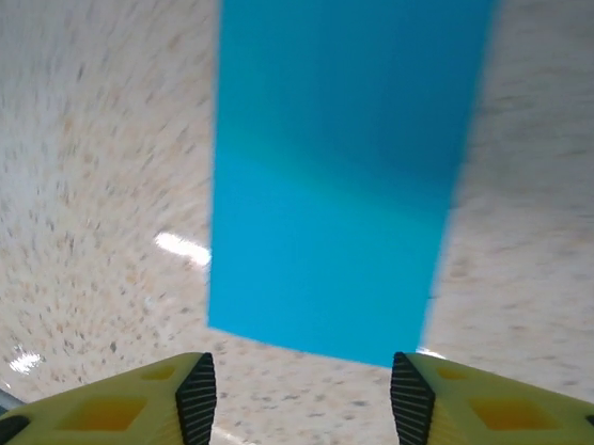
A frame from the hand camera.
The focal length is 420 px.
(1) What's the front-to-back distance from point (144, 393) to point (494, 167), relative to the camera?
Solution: 7.8 centimetres
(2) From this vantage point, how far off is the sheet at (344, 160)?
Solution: 16.1 centimetres
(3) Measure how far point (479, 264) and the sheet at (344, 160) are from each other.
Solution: 6.4 centimetres
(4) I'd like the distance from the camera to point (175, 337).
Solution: 20.0 centimetres
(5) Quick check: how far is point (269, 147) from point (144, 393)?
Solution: 11.5 centimetres
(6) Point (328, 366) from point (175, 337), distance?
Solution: 7.4 centimetres
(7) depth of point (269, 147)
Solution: 16.7 centimetres
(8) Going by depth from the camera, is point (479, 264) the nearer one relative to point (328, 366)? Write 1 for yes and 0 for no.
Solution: 1
